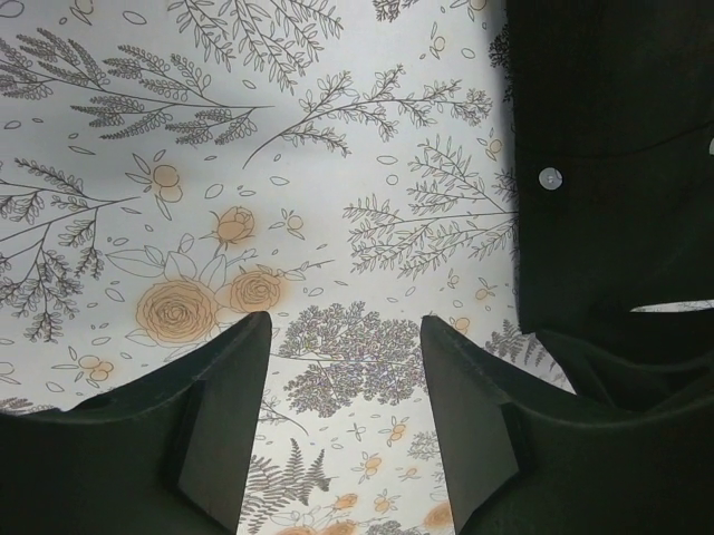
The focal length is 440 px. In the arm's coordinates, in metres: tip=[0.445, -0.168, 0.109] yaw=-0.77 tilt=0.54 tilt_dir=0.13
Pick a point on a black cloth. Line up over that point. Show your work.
Black cloth: pixel (614, 77)
Spot straight below the gripper: (285, 233)
Error right in the picture ≈ 0.150 m
Error up in the picture ≈ 0.074 m
Picture right, in the arm's axes = (cos(yaw), sin(yaw)) = (cos(-0.77), sin(-0.77)) = (0.718, -0.696)
Picture up, in the arm's axes = (-sin(yaw), cos(yaw)) = (0.696, 0.718)
Move = error right × picture right + error up × picture up = 0.150 × (0.718, -0.696) + 0.074 × (0.696, 0.718) = (0.159, -0.051) m
New position = tip + move = (0.445, -0.168) + (0.159, -0.051) = (0.604, -0.219) m
Distance to move = √(0.159² + (-0.051)²) = 0.167 m
Lined up to begin with (within 0.02 m)? 0.167 ≥ 0.02, so no
